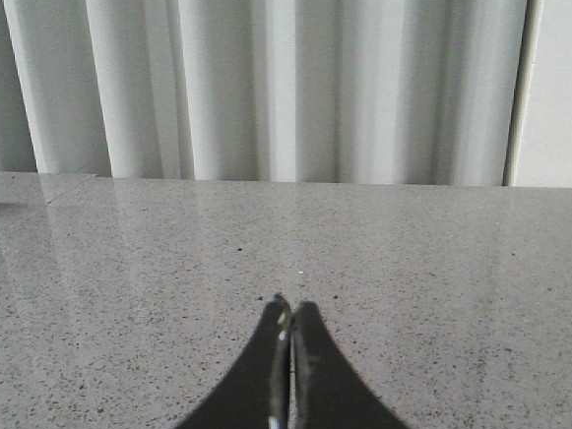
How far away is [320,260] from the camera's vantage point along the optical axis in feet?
1.473

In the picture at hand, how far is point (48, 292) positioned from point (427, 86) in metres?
0.483

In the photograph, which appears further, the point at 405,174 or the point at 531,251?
the point at 405,174

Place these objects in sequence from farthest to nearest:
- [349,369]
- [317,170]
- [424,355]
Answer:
[317,170] > [424,355] > [349,369]

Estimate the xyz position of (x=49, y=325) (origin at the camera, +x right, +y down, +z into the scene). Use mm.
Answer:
(-175, 82, 364)

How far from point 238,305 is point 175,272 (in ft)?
0.274

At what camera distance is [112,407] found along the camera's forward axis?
28.4 cm

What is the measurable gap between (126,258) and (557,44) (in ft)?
1.706

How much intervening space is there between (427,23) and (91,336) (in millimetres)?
493

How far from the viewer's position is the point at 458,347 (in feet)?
1.068

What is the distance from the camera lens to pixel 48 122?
28.05 inches

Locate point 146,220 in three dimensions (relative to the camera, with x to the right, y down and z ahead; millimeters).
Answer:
(-159, 7, 551)

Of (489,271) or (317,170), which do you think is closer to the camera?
(489,271)

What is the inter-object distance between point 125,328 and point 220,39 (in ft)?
1.353

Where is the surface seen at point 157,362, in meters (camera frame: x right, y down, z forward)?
(-0.084, 0.097, 0.321)

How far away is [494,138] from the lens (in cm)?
60.8

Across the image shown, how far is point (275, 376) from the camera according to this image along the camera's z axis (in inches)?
3.22

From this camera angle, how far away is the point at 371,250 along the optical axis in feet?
1.520

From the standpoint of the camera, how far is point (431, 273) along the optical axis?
41.9cm

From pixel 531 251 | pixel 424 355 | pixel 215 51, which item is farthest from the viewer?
pixel 215 51

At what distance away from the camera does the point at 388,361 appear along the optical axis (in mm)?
314

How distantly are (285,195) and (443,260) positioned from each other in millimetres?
239
